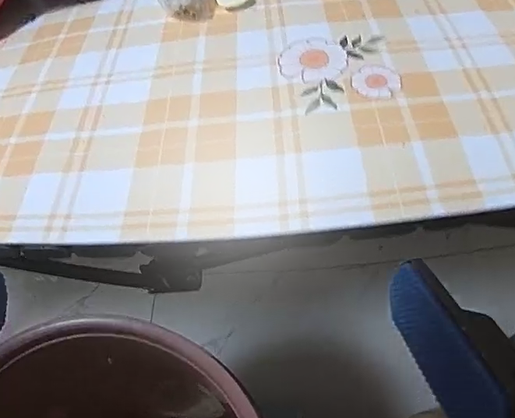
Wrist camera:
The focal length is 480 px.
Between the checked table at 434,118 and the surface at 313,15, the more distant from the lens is the surface at 313,15.
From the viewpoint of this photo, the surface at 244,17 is 29.0 centimeters away.
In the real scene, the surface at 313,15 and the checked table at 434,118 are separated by 11.1 centimeters, point to point.
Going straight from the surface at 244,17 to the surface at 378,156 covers 14.2 centimeters.
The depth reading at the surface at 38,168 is 23.0 centimeters.
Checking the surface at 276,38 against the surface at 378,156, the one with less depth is the surface at 378,156.
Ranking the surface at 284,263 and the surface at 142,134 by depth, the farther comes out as the surface at 284,263.
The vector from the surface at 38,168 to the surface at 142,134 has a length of 5.9 centimeters.
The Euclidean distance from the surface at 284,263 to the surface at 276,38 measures 51.2 centimeters.
